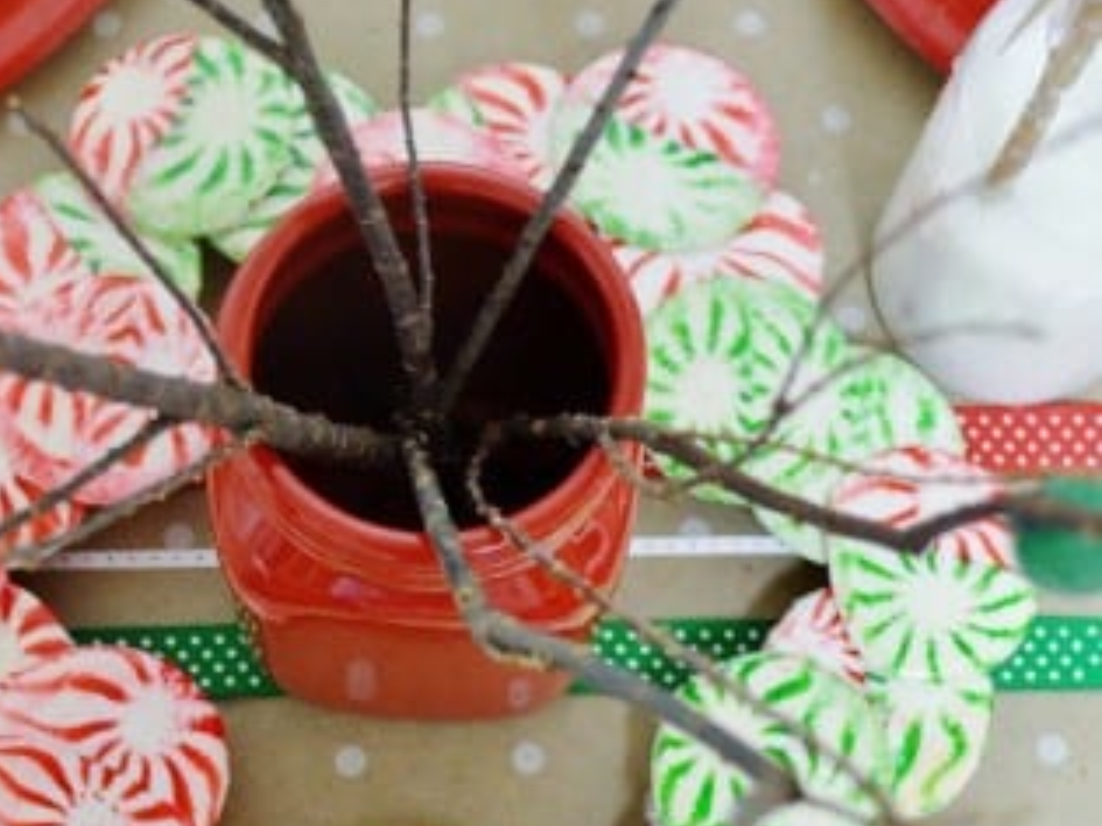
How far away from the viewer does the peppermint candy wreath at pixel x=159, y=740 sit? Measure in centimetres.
78.1 centimetres
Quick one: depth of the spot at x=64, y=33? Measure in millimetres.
844 millimetres
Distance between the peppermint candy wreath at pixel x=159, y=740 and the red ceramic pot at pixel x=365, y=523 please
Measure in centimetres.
14.9 centimetres
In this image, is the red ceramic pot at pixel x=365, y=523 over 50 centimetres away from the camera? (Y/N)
Y
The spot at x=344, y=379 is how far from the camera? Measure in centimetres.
71.6 centimetres
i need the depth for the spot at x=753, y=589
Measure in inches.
32.2 inches
